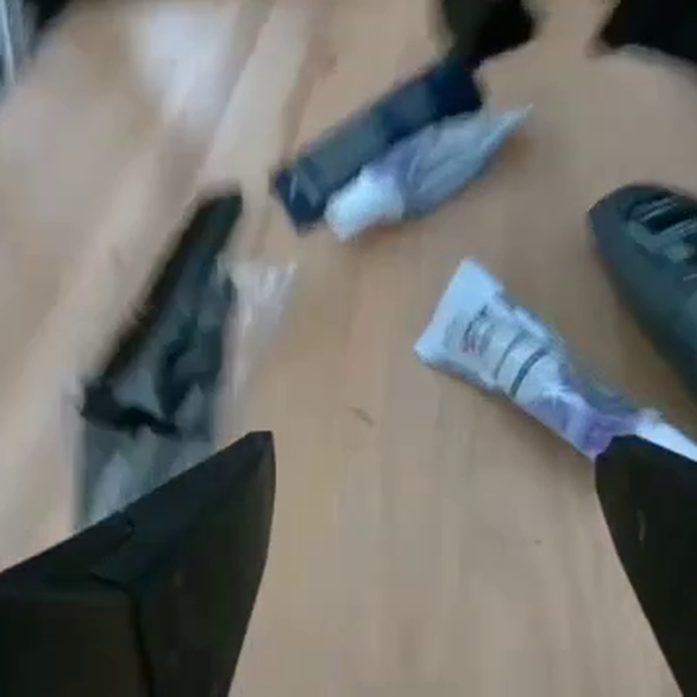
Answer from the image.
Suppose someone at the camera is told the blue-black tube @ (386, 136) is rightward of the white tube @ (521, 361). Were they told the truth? No.
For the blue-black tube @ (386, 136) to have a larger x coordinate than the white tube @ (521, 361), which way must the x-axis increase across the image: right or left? Left.
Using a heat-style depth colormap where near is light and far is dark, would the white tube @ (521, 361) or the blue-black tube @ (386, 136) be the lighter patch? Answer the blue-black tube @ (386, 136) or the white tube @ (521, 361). The white tube.
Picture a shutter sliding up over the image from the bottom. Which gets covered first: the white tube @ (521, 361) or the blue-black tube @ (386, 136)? The white tube.
